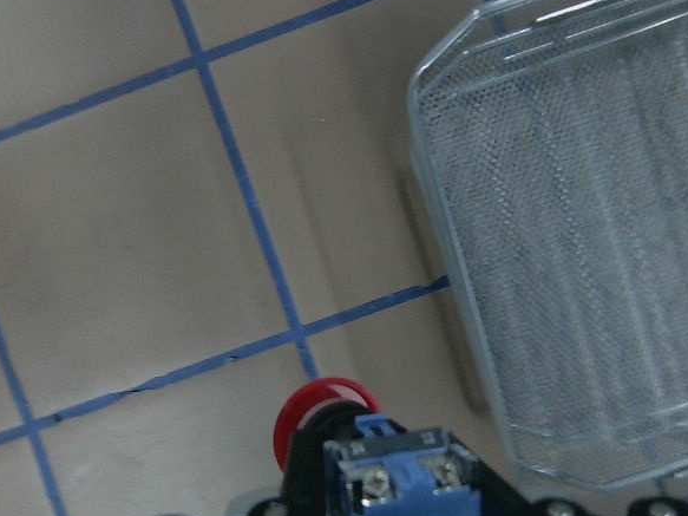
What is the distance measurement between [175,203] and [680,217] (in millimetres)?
397

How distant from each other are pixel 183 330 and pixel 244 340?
0.052m

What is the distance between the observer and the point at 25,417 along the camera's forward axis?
0.455 m

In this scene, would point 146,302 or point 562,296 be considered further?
point 146,302

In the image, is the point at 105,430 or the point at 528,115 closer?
the point at 528,115

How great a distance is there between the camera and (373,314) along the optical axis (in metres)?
0.449

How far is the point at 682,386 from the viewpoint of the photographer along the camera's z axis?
1.426ft

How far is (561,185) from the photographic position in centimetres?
42.3

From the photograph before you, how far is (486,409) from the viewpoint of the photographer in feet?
1.470

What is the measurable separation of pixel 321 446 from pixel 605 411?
368 mm

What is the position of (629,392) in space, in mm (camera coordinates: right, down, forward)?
(225, 106, 434)

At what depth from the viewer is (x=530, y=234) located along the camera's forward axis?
1.398 feet

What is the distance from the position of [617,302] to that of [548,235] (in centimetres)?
7.6

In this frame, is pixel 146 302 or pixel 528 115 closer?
pixel 528 115

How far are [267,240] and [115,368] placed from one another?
0.167 m

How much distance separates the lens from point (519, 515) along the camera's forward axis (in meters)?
0.109

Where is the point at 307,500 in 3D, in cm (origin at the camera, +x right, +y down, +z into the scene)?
(-0.8, 5.2, 11.6)

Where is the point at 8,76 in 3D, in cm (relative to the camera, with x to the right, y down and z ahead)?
(-27.7, -15.0, 45.0)

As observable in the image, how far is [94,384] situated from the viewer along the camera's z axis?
454 mm

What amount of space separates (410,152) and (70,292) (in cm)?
30.3

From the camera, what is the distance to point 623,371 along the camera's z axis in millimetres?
431
